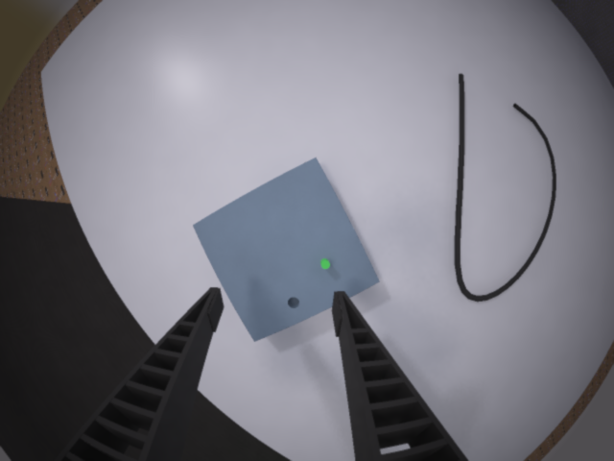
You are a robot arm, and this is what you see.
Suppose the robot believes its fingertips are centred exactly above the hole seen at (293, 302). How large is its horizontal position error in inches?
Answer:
0.6
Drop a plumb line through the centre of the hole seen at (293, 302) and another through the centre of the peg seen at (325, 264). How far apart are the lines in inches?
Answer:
1.4
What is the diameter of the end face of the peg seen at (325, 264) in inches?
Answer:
0.2
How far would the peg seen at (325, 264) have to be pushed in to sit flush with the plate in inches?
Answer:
0.4
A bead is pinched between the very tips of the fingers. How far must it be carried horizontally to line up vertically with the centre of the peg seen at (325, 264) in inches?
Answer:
1.2
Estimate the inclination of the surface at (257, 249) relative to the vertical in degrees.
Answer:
90
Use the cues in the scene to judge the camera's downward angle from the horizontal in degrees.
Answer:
89
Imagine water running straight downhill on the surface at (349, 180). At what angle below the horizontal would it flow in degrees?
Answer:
0
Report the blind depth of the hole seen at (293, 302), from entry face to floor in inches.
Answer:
0.3
